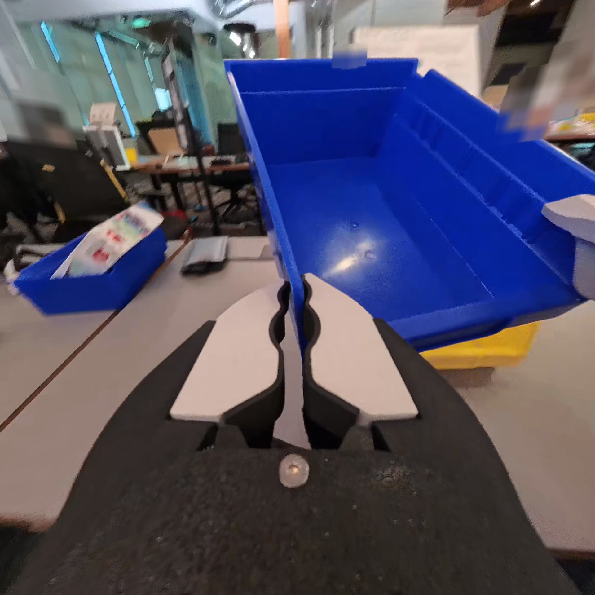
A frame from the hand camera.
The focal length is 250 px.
Query: How much larger is the depth of the surface at [2, 74] than that of the surface at [147, 137]? Use m. Round it.
Result: 1.5
Query: How much larger is the depth of the surface at [81, 26] than that of the surface at [83, 388]? Use m. Round it.
Result: 4.3
Query: How much larger is the depth of the surface at [411, 8] than that of the surface at [87, 182]? Use m. Round it.
Result: 2.9
Query: What's the depth to the surface at [504, 163]? Use m. Round it.
Result: 0.2
Query: Estimate the true distance between the surface at [83, 388] and the surface at [147, 137]. Use m. Round it.
Result: 2.8
Query: In the actual world, the surface at [504, 163] is how far from the surface at [87, 182]? Use m. Round it.
Result: 2.1
